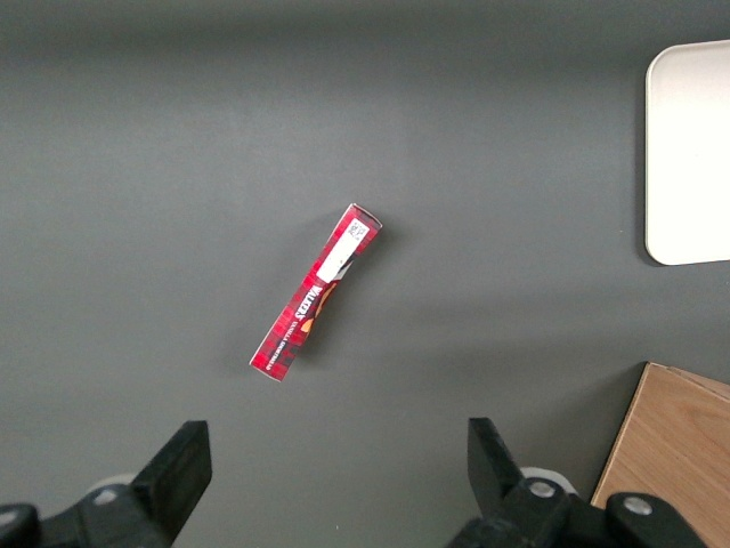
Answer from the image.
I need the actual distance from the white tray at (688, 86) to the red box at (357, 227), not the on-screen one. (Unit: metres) 0.441 metres
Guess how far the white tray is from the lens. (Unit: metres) 0.533 metres
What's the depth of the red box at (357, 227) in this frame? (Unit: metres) 0.471 metres
